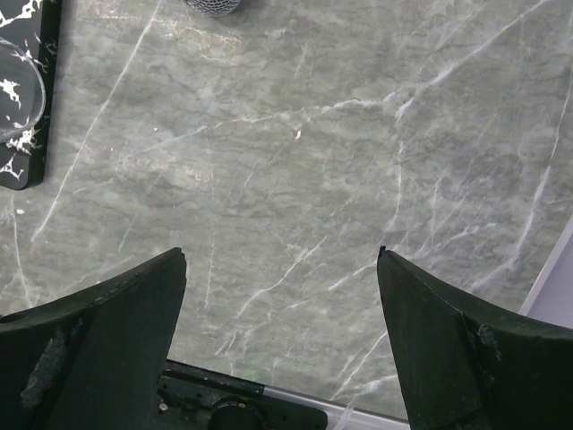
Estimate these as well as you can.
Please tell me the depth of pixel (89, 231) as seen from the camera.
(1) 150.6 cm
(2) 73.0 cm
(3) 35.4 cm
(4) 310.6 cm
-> 3
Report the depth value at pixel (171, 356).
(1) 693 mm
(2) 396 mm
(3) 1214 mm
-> 2
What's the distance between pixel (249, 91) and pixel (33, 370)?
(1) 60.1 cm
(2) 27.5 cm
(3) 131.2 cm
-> 2
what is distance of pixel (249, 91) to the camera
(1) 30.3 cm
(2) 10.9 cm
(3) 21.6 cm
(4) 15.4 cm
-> 1
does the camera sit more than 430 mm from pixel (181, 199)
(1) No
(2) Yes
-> 1
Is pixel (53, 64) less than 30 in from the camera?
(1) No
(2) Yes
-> 2
